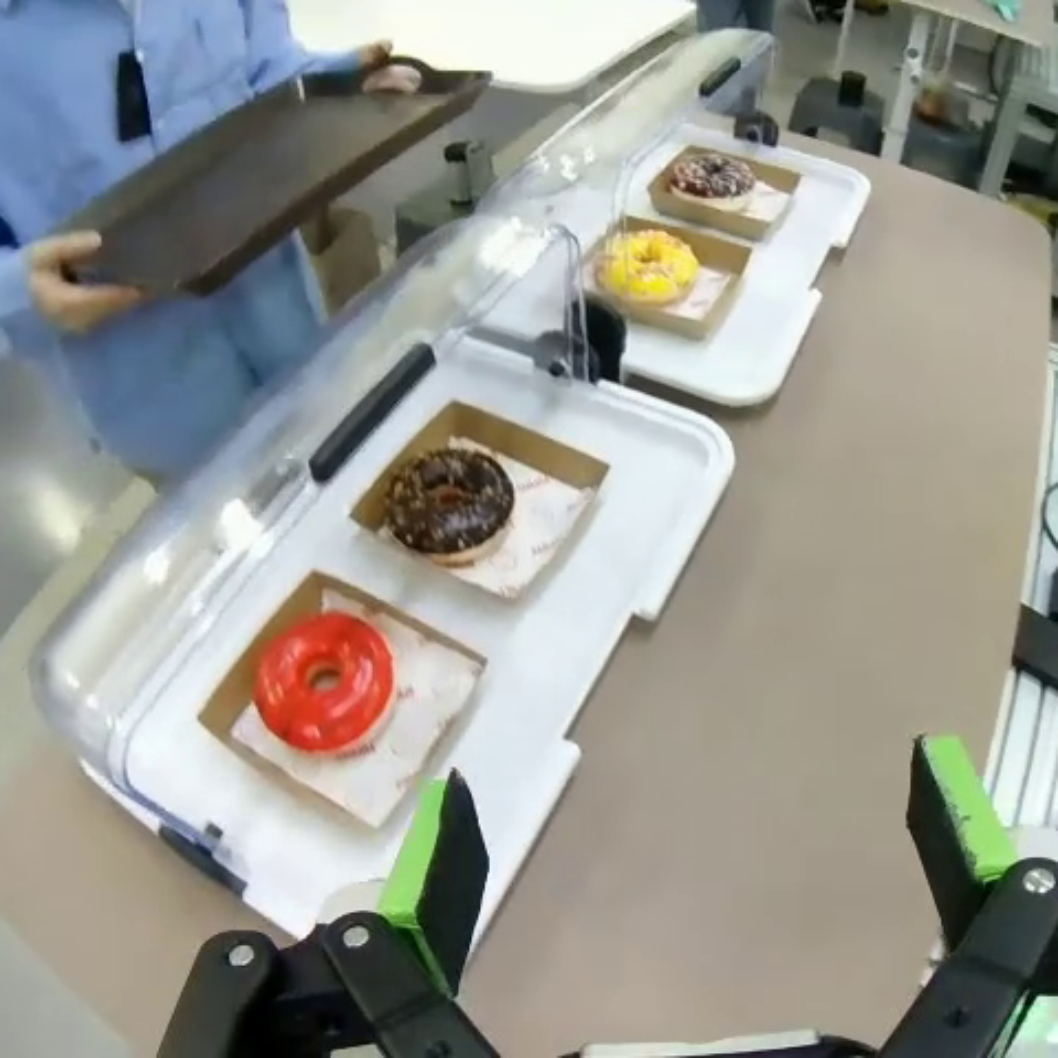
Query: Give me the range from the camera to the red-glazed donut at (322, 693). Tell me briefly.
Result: About 17.8 inches from the camera.
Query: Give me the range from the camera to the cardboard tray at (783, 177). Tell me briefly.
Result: About 33.3 inches from the camera.
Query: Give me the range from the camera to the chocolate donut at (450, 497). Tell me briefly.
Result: About 21.4 inches from the camera.
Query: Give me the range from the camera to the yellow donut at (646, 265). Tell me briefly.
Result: About 27.8 inches from the camera.
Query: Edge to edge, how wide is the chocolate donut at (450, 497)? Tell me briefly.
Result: Around 3.4 inches, I'd say.
